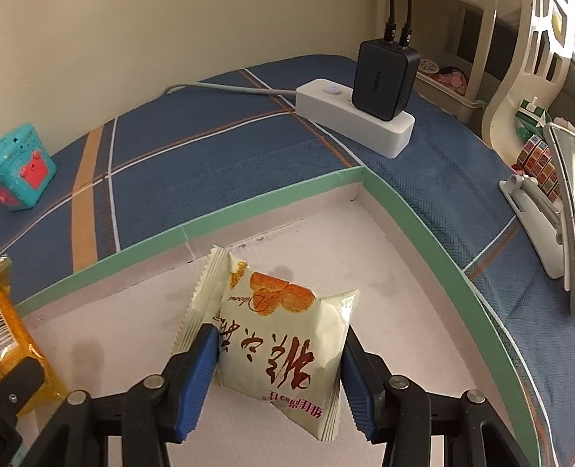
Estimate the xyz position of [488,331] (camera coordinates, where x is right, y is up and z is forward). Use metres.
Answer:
(0.117, -0.053, 0.118)

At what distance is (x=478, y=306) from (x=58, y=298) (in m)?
0.268

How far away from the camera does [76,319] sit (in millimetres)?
140

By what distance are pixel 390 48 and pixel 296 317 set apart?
204mm

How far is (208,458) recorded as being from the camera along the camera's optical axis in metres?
0.098

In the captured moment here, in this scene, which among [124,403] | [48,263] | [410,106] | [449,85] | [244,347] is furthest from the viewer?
[449,85]

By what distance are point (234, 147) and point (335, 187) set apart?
104 millimetres

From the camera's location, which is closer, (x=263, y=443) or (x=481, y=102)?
(x=263, y=443)

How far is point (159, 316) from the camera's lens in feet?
0.473

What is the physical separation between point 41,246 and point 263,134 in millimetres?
238

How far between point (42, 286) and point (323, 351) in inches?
8.83

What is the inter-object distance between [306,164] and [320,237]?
0.073 metres

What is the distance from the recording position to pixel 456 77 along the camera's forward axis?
399 millimetres

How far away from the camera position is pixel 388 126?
0.211 meters

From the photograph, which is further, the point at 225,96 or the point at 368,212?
the point at 225,96

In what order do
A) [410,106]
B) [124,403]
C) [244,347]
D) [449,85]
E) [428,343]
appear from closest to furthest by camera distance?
[124,403] → [244,347] → [428,343] → [410,106] → [449,85]

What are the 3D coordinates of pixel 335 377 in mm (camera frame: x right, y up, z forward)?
(19, -55, 93)

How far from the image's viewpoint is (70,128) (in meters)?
0.277

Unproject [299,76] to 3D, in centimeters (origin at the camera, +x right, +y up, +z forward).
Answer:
(2.0, 22.1, 33.6)

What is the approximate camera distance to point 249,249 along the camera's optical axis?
0.560 feet

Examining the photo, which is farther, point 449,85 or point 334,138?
point 449,85

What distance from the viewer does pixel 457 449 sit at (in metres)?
0.048

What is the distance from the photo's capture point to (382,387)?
72 millimetres
